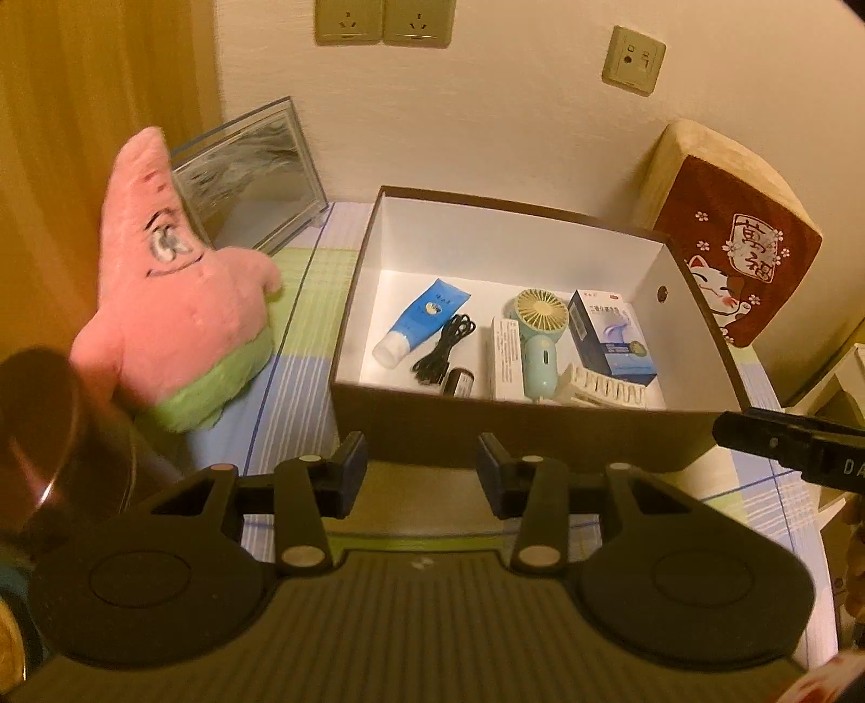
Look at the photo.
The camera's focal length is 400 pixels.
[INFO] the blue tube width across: 3.9 cm
